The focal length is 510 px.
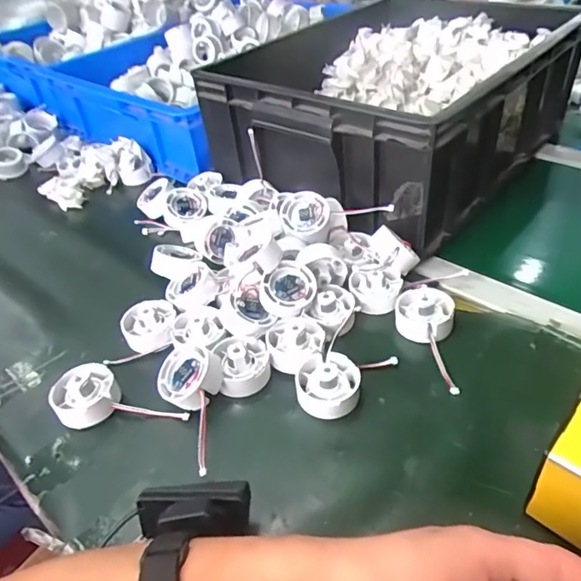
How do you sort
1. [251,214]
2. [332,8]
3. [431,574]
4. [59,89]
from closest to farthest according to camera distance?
[431,574] → [251,214] → [59,89] → [332,8]

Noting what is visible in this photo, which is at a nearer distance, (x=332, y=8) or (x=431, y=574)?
(x=431, y=574)

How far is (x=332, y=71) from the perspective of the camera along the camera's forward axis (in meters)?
0.772

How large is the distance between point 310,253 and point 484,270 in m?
0.347

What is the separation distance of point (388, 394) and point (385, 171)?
0.237 m

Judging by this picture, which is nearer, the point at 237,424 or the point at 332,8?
the point at 237,424

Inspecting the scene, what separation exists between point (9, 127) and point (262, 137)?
0.560m

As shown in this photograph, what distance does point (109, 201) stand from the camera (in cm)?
81.9

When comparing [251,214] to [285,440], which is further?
[251,214]

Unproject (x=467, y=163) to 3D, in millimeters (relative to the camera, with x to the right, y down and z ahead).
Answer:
(199, -143, 567)

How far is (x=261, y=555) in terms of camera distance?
0.879 feet

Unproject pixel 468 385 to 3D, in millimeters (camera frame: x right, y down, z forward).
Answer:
(153, 81, 434)

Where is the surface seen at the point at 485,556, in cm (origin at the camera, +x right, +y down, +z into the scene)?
(9.6, 13.0, 24.9)

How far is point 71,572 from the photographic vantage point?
0.296 metres

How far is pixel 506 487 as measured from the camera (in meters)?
0.361

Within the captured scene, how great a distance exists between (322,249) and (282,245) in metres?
0.044

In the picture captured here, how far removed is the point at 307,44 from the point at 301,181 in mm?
288

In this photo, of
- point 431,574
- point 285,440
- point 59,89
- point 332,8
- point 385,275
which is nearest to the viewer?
point 431,574

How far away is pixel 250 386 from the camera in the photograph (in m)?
0.451

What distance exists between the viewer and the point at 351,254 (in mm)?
560

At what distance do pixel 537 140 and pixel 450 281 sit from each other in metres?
0.361

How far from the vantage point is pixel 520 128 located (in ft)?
2.221

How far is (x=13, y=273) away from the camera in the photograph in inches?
28.68
